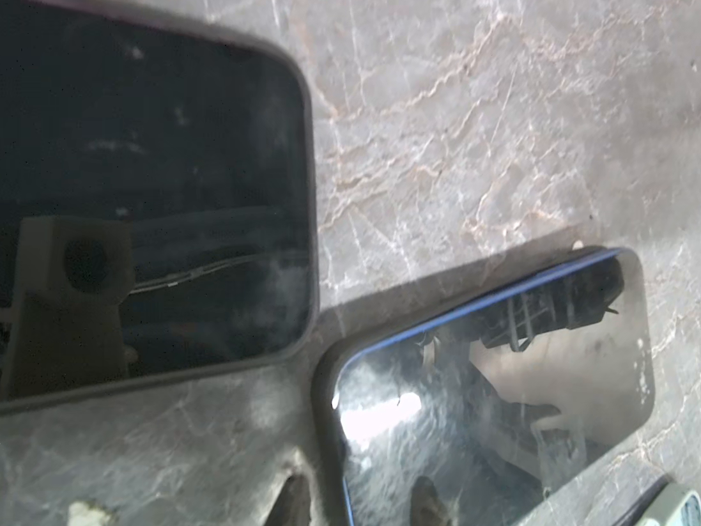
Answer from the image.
Am I right that the point at (628, 420) is closer to the camera than the point at (70, 162), or not?
Answer:
no
Need depth of the point at (34, 215) from the camera. (in centimeters) Roughly is fine. Number only.
Answer:
8
What's the spatial distance between the point at (478, 137) and the point at (675, 108), in centimeters? Roughly is fine. Number only.
Answer:
16
Depth estimate for the point at (675, 108), please. (in centimeters) Roughly is fine. Number only.
Answer:
23
